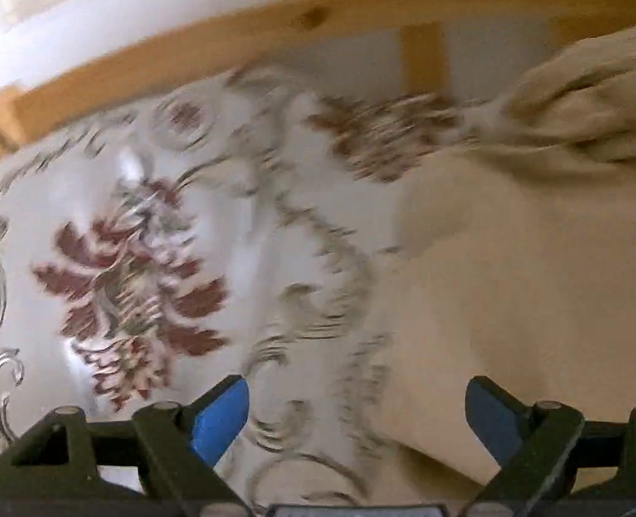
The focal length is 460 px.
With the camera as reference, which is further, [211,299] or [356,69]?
[356,69]

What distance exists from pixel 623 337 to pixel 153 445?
277mm

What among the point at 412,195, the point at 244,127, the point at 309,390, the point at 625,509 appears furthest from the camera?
the point at 244,127

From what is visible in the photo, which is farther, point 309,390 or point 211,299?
point 211,299

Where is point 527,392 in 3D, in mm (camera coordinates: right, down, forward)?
(118, 76, 229)

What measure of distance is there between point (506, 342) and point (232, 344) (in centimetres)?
17.6

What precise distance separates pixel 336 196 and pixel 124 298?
19.6 centimetres

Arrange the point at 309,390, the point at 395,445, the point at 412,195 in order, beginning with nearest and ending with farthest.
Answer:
the point at 395,445, the point at 309,390, the point at 412,195

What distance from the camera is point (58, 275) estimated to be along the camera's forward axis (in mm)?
275

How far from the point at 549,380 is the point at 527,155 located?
0.177m

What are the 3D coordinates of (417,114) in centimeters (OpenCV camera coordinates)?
(9.9, -14.7, 43.7)

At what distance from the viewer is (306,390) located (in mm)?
267

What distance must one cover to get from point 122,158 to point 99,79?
169 millimetres

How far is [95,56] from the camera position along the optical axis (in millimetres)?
473

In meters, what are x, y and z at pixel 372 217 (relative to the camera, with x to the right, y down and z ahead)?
(0.044, -0.033, 0.366)

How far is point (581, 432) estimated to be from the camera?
0.079 m

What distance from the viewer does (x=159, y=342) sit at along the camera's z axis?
10.75 inches

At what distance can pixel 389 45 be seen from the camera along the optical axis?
17.47 inches

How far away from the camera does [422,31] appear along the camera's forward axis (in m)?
0.435

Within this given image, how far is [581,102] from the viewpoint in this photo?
0.308 metres

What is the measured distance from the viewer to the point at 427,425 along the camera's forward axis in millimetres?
213

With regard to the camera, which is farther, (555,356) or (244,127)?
(244,127)

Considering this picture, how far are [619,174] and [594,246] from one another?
67 mm
